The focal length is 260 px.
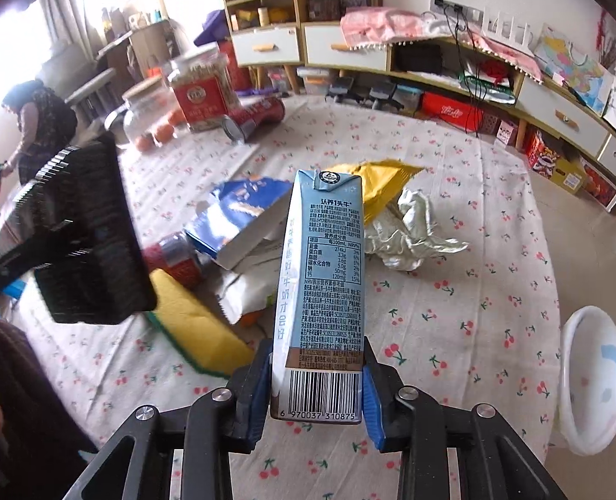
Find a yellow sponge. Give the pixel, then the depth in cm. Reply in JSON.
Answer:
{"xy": [193, 328], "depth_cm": 14.5}

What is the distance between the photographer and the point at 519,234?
23.5cm

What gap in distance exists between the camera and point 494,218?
9.68 inches

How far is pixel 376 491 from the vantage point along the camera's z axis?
11.9cm

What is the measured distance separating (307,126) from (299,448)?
40.1 centimetres

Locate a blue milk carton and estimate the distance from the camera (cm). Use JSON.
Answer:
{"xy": [320, 294], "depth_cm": 10.0}

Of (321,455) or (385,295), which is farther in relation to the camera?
(385,295)

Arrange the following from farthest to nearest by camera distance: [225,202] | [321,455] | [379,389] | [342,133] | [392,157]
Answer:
[342,133]
[392,157]
[225,202]
[321,455]
[379,389]

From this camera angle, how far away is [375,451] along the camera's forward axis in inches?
5.44

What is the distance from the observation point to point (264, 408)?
7.8cm

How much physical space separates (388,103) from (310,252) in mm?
1116

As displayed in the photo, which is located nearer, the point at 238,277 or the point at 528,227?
the point at 238,277

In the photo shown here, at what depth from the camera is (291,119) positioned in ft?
1.276

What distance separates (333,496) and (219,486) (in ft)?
0.485

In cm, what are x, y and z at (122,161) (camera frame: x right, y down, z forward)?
(-37.8, -19.3, 42.2)

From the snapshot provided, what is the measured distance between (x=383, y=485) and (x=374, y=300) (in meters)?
0.148

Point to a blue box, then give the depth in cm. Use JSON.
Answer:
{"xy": [236, 225], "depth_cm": 20.0}

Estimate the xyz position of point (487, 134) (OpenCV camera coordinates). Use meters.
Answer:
(0.811, -0.560, 0.928)

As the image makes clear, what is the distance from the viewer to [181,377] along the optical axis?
7.20 inches

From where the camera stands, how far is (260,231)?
0.675 ft
